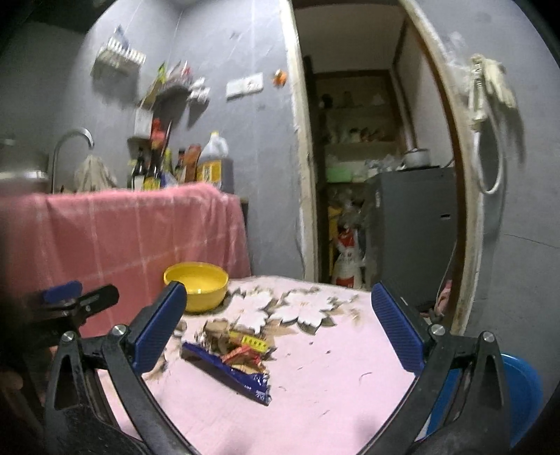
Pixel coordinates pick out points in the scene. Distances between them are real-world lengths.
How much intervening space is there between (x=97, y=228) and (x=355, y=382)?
1.354ft

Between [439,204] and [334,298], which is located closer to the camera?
[334,298]

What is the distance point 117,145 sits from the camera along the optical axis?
719mm

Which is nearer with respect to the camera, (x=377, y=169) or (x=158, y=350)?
(x=158, y=350)

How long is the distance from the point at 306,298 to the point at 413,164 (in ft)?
3.768

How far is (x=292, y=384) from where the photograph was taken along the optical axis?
0.618 feet

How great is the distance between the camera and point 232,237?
67.0 cm

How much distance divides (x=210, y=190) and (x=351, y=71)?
6.883 feet

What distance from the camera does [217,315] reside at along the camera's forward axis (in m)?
0.372

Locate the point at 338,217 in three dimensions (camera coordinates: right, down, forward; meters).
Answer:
(0.492, -0.041, 1.649)

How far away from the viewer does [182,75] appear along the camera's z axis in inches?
30.57

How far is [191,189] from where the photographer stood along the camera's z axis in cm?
52.3

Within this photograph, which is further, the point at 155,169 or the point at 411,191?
the point at 411,191

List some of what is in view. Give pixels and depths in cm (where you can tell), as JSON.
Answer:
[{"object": "pink flowered tablecloth", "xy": [333, 385], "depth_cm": 17.6}, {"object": "blue bucket", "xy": [522, 396]}, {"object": "grey cabinet", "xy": [413, 224], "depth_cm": 96.3}, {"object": "dark blue packet", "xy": [228, 371], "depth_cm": 17.8}]

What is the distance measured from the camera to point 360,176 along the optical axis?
1874 mm

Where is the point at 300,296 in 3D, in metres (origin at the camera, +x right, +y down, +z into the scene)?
(0.047, 0.139, 0.388)

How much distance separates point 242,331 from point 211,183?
0.546 m

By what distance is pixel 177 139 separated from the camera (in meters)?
0.916
